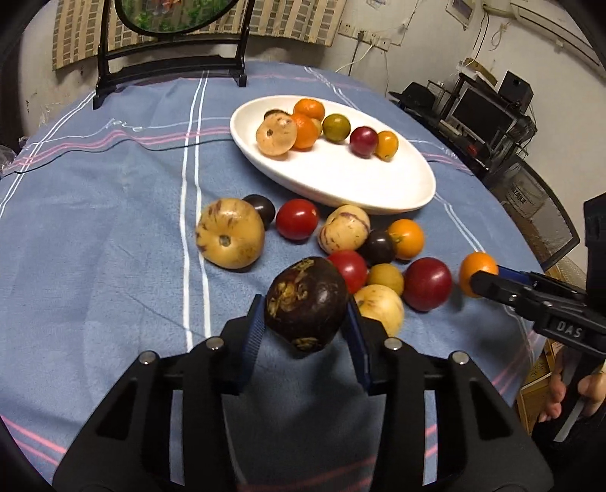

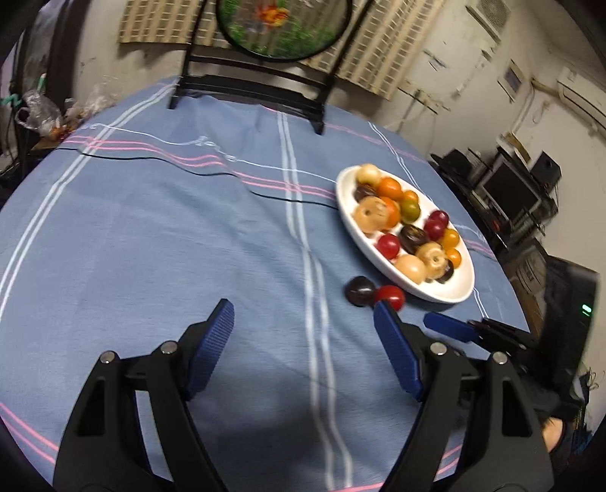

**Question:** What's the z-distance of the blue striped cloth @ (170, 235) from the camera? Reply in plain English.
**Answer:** That's 18.8 cm.

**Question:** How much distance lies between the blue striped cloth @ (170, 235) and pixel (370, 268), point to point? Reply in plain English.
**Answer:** I get 21.2 cm.

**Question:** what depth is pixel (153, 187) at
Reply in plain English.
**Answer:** Looks like 21.0 cm.

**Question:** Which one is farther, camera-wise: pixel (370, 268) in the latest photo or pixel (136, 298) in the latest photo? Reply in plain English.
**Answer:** Pixel (370, 268) in the latest photo, I'd say.

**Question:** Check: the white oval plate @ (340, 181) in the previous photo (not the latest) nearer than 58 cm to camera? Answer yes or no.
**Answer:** Yes.

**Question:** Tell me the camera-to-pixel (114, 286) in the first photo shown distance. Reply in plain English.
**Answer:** Estimated at 11.6 cm.

